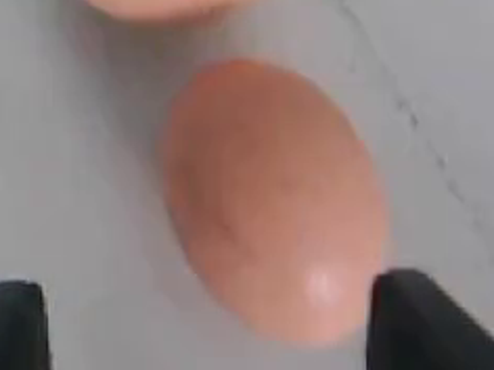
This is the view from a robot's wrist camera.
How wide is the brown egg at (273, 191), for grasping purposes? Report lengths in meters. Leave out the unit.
0.041
